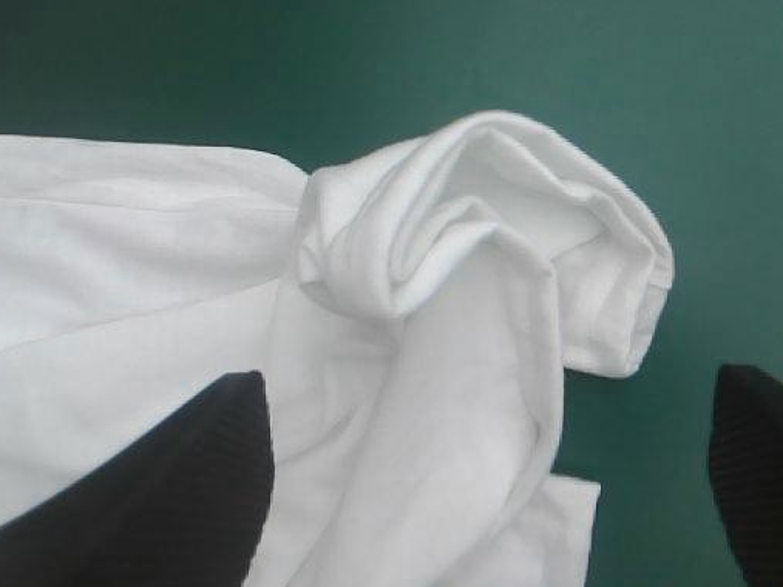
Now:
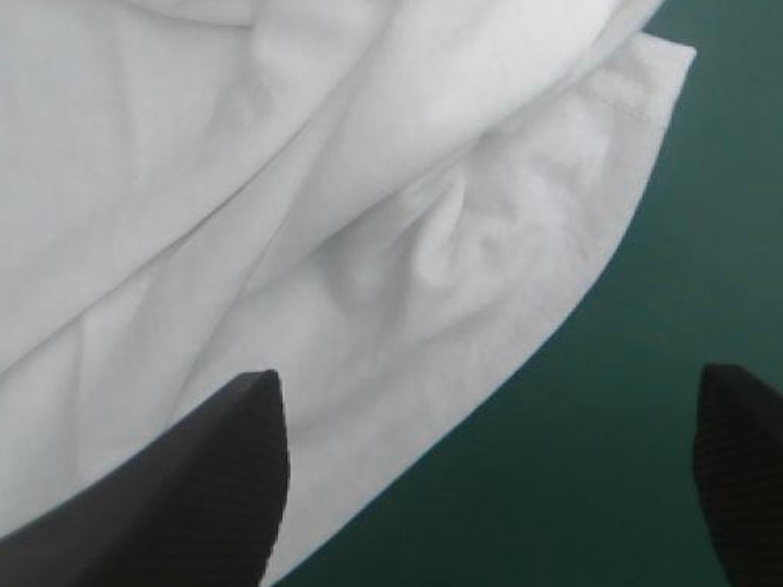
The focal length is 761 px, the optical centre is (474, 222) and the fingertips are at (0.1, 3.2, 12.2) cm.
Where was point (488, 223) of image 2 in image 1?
out of view
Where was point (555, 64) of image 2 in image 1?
[479, 519]
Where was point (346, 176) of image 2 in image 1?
out of view
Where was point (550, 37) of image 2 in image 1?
[468, 504]
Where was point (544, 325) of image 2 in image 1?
out of view
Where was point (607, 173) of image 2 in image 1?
out of view
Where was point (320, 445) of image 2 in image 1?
out of view
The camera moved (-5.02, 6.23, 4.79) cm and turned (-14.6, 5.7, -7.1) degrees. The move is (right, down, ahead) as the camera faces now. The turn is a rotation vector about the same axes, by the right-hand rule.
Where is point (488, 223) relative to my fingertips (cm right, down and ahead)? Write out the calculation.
Same point in image 1: out of view, so can't triangulate
Depth ≈ 19.9 cm
Right of the camera = (x - centre x) · depth / focal length = (488 - 474) · 19.9 / 761 = 0.4 cm
Down from the camera = (y - centre y) · depth / focal length = (223 - 222) · 19.9 / 761 = 0.0 cm
From the fingertips = (right, down, depth) - fingertips = (0.4, 0.0, 19.9) - (0.1, 3.2, 12.2) = (0.3, -3.2, 7.7) cm
Would closing now pinch that exact spot? no
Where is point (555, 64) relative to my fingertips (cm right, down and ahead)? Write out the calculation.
Same point in image 1: (479, 519)
Lens distortion: small
With the camera's turn undone = (479, 519) rotated by (14.6, -5.7, 7.1) degrees = (382, 307)
Disparity in y = 307 - 64 = 243 px
Pixels from centre = 307 - 222 = 85 px
Depth = (focal length · move down - pixels from centre · move ahead) / disparity = (761 · 6.23 - 85 · 4.79) / 243 = (4741.03 - 407.15) / 243 = 4333.88 / 243 = 17.8 cm
Right of the camera = (x - centre x) · depth / focal length = (555 - 474) · 17.8 / 761 = 1.9 cm
Down from the camera = (y - centre y) · depth / focal length = (64 - 222) · 17.8 / 761 = -3.7 cm
From the fingertips = (right, down, depth) - fingertips = (1.9, -3.7, 17.8) - (0.1, 3.2, 12.2) = (1.8, -6.9, 5.6) cm
Would closing now pinch that exact spot? no
